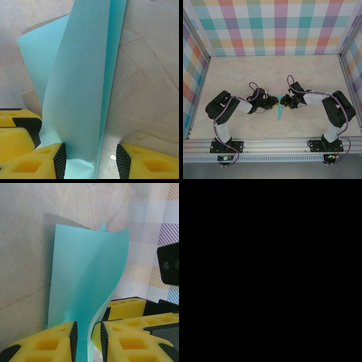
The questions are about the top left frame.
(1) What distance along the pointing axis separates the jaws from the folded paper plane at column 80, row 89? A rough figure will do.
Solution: 1cm
